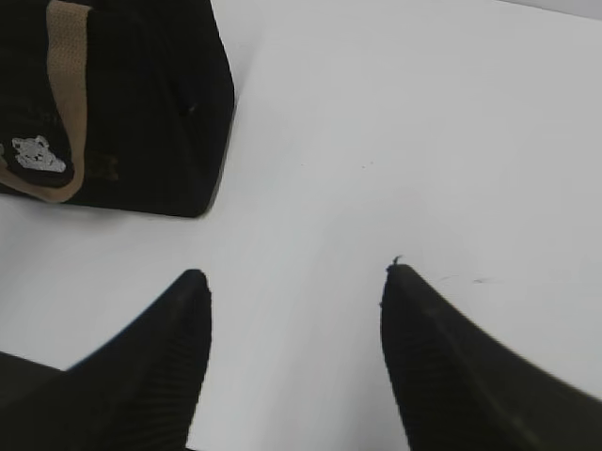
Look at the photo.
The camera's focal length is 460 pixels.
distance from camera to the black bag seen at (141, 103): 13 inches
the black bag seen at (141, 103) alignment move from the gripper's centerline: 4 inches left and 0 inches up
